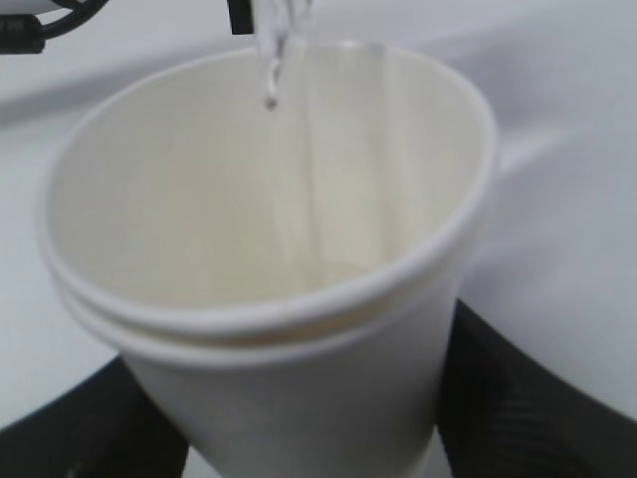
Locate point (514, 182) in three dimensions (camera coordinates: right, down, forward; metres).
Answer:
(0.090, -0.018, 0.227)

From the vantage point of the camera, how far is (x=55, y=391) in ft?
0.563

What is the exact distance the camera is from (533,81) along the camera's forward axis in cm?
29.9

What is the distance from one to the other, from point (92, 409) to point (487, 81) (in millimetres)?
297

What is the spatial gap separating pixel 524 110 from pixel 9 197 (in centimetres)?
29.2

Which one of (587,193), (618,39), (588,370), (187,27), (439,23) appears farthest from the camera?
(187,27)

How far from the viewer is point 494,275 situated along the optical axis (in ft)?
0.610

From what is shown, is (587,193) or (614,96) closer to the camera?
(587,193)

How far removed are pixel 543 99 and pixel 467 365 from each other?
238 mm

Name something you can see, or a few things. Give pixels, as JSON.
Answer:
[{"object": "cup", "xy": [269, 329]}]

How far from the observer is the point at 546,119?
264 mm

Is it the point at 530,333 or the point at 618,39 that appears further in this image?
the point at 618,39

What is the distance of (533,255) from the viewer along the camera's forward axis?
0.627ft

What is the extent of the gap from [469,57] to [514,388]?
0.306m

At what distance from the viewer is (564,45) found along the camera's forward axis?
1.083 feet

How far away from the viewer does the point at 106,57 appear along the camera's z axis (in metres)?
0.439

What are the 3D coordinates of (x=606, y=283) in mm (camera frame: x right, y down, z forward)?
(102, 22, 176)

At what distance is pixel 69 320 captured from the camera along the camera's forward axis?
0.646 feet
